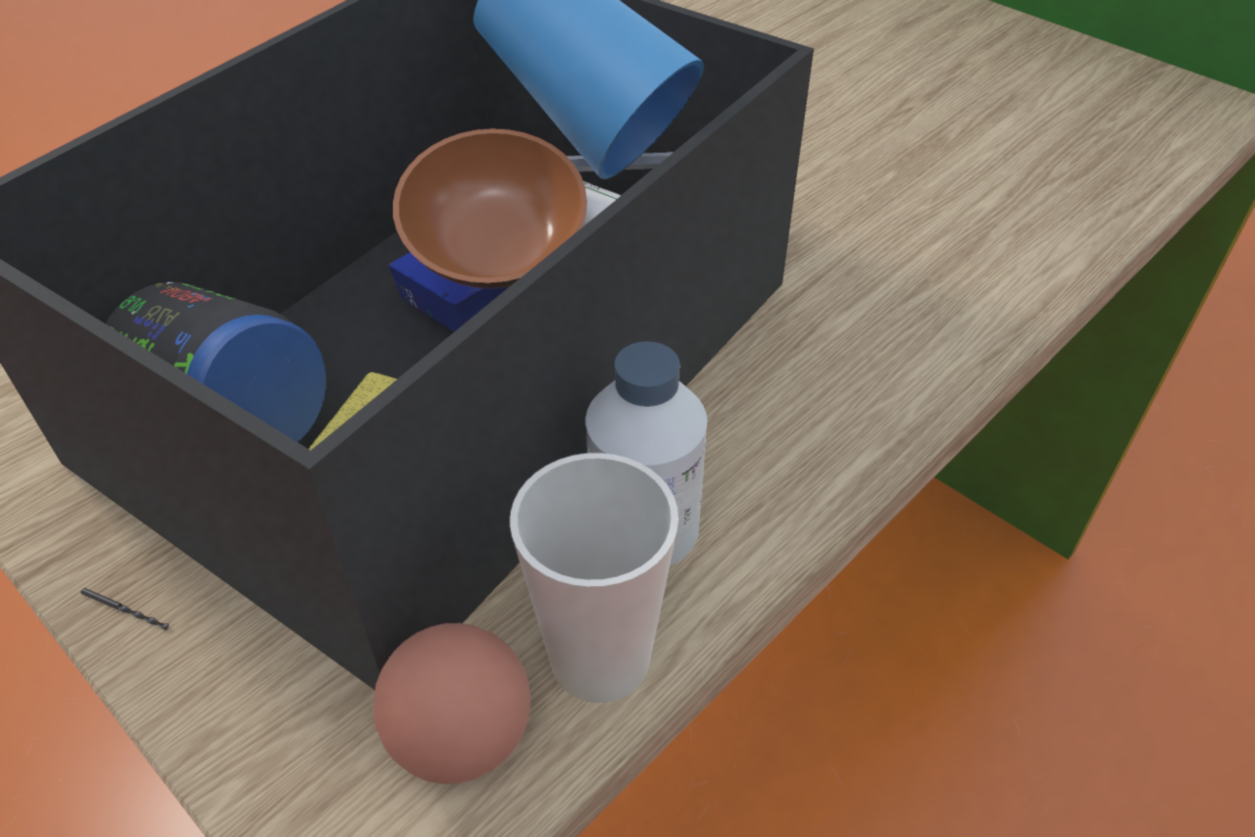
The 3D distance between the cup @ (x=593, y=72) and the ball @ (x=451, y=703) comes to 31.4cm.
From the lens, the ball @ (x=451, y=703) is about 42.8cm away.
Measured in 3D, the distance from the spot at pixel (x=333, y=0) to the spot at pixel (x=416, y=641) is 229.8cm.
